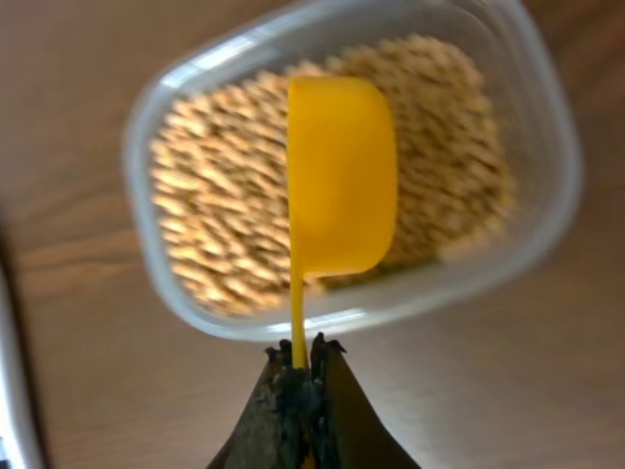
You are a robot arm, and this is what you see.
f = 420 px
<question>How far is the spot at pixel (x=184, y=207) from where the picture was taken?</question>
<answer>I'd estimate 17.0 cm.</answer>
<question>How far away from the viewer does the spot at pixel (x=235, y=215) sit?</question>
<answer>The camera is 17.1 cm from the spot at pixel (x=235, y=215).</answer>
<question>What distance separates the spot at pixel (x=59, y=368) from the camera?</question>
<answer>I'd say 26.2 cm.</answer>
<question>I'm checking: the spot at pixel (x=468, y=116) further than 40 cm from the camera? (yes/no)</question>
<answer>no</answer>
<question>Is the spot at pixel (x=236, y=149) out past 40 cm from the camera? (yes/no)</question>
<answer>no</answer>
